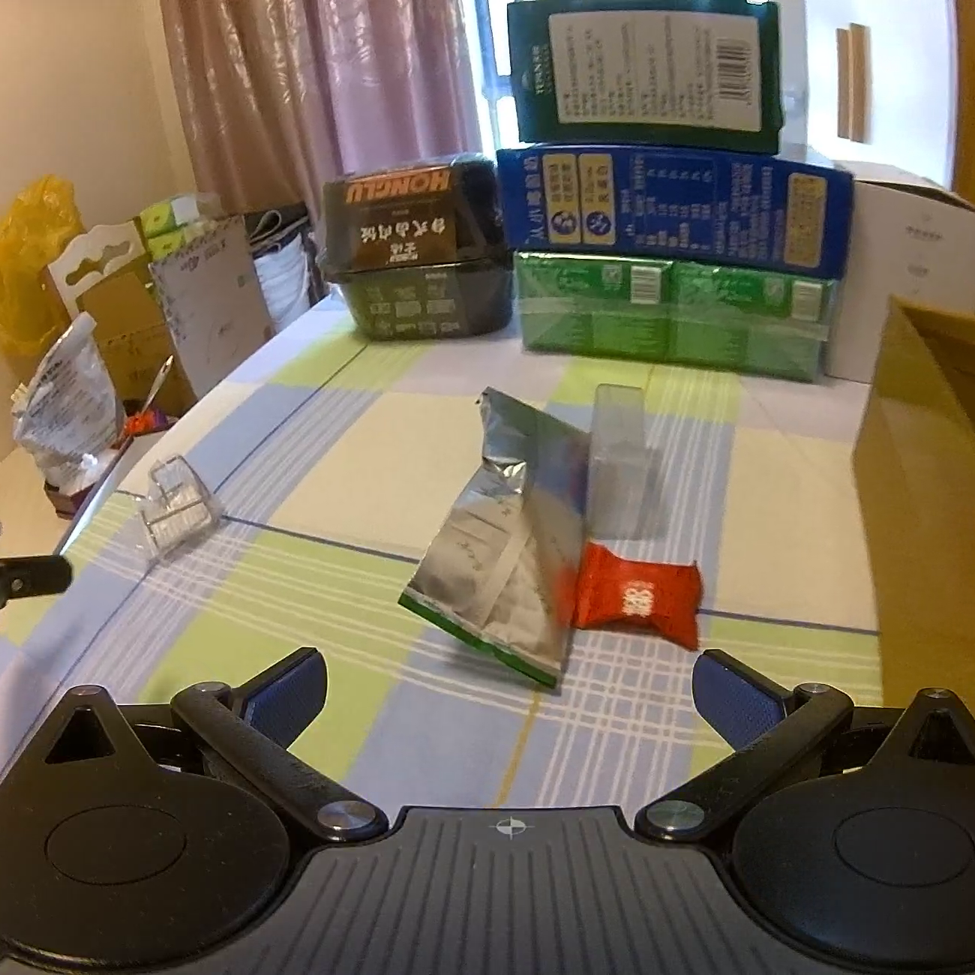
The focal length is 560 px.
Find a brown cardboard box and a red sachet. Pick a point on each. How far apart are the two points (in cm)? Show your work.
Brown cardboard box: at (930, 418), depth ≈ 19.5 cm
Red sachet: at (655, 597), depth ≈ 25.9 cm
Offset across the image ≈ 14.4 cm
Depth offset = 25.9 - 19.5 = 6.4 cm
Straight-line distance = sqrt(offset across the image^2 + depth offset^2) = sqrt(14.4^2 + 6.4^2) = 15.8 cm
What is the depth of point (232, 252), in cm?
108.9
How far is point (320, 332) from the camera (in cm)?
56.9
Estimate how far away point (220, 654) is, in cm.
27.7
